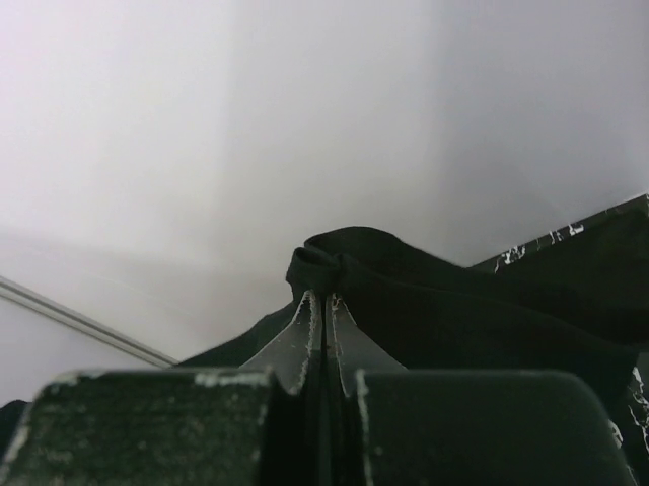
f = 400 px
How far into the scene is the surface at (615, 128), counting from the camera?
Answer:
0.585 meters
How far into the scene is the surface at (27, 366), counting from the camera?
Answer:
0.827 meters
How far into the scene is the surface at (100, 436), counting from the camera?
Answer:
0.031 meters
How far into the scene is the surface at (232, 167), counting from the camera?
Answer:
0.635 meters
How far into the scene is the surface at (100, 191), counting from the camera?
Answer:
0.669 meters
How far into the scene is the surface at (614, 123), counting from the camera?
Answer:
0.580 meters
